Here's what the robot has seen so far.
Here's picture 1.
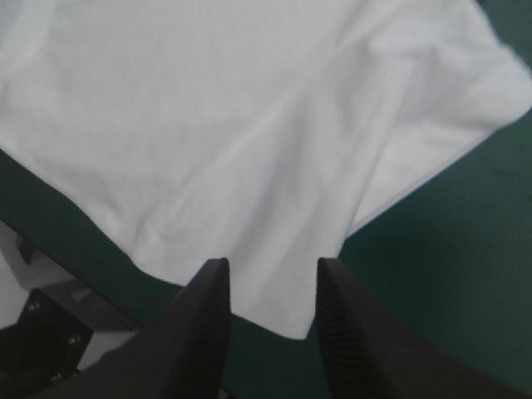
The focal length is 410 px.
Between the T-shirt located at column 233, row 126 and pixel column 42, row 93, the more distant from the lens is pixel column 42, row 93.
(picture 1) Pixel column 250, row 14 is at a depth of 239mm.
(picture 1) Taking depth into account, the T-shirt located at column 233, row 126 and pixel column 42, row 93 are 139mm apart.
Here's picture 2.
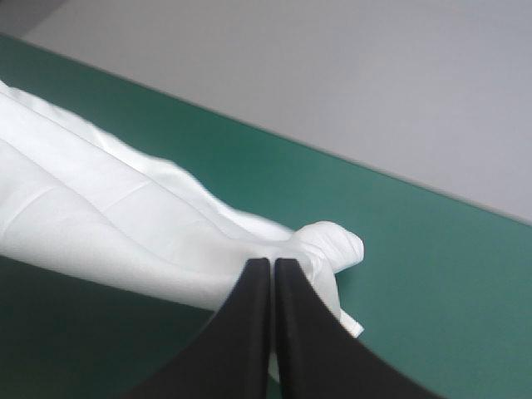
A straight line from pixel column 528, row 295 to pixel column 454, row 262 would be 72mm long.
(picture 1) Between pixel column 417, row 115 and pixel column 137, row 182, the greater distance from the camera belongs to pixel column 137, row 182.
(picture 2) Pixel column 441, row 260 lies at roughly 426mm from the camera.
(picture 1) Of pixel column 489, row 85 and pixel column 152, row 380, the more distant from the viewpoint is pixel column 489, row 85.
